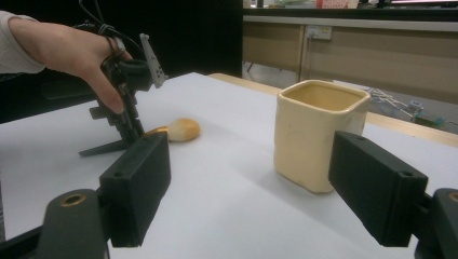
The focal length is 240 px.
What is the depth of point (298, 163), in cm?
27.0
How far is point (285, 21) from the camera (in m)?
1.611
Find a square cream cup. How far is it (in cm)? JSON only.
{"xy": [318, 134], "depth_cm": 23.5}
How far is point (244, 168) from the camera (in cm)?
32.8
